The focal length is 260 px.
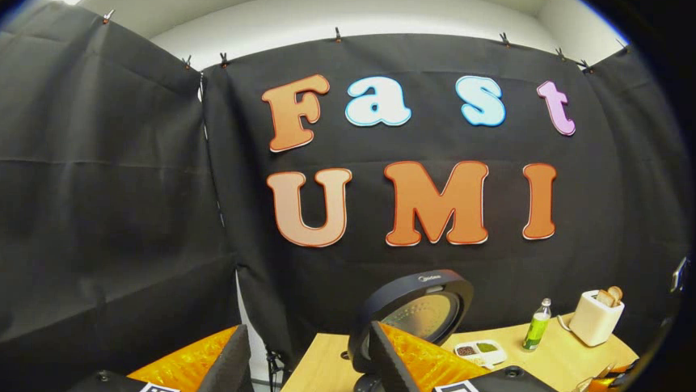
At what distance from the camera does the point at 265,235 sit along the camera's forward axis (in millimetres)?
1026

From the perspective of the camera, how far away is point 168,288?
598 mm

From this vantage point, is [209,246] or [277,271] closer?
[209,246]

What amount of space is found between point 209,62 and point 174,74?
0.926 ft

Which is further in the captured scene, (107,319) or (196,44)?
(196,44)

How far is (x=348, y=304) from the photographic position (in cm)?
92.6

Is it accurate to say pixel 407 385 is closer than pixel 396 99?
Yes

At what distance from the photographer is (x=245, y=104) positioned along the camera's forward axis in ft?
3.25

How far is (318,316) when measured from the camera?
3.207ft

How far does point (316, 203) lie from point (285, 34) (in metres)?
0.93

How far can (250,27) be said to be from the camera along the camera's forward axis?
38.11 inches

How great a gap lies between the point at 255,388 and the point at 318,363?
867 millimetres

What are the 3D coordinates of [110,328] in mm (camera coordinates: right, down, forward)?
(-567, 362, 342)

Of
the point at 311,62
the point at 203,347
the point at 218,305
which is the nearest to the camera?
the point at 203,347

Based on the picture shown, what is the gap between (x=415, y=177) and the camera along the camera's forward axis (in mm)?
868

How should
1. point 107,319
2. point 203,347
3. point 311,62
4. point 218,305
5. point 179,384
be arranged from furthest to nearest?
1. point 311,62
2. point 218,305
3. point 107,319
4. point 203,347
5. point 179,384

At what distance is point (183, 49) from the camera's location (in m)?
0.98

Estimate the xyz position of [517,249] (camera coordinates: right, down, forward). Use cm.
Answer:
(65.2, 20.4, 80.5)

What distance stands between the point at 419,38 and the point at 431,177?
700 millimetres

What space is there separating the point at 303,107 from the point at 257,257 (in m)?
0.73

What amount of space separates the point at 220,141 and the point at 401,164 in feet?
2.46

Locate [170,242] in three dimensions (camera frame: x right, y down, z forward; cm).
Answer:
(-56.6, 16.4, 67.1)

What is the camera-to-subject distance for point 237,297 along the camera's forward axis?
975mm
